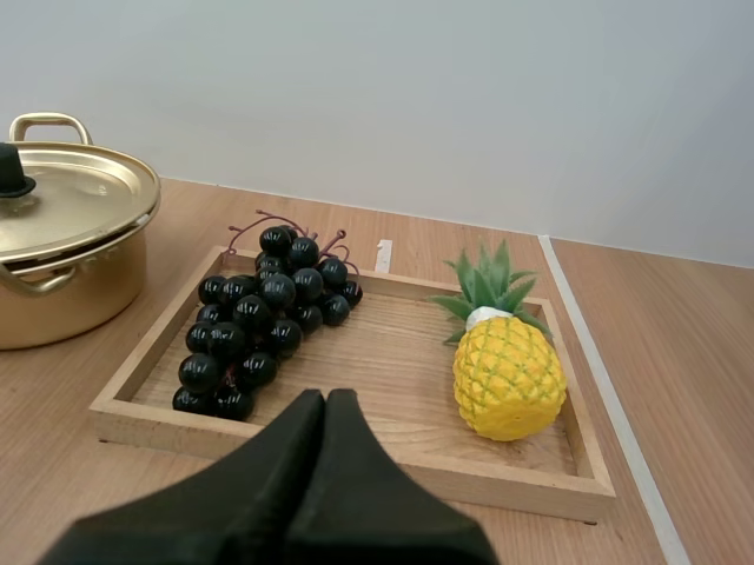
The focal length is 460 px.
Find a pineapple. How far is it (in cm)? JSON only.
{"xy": [509, 387], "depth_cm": 22.4}
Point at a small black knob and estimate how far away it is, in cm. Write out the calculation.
Pixel: (17, 185)
Opposite edges: (18, 152), (18, 195)
Size in the image = 195 - 152 = 43 px
True size ≈ 2.6 cm
Depth = focal length * true size / size in the image = 460 * 2.6 / 43 = 27.8 cm
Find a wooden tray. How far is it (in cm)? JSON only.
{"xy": [389, 353], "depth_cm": 30.4}
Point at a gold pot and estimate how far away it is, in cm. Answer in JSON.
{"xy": [72, 236], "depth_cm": 25.7}
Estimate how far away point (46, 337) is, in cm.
27.5
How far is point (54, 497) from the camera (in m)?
0.21
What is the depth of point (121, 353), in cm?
28.6
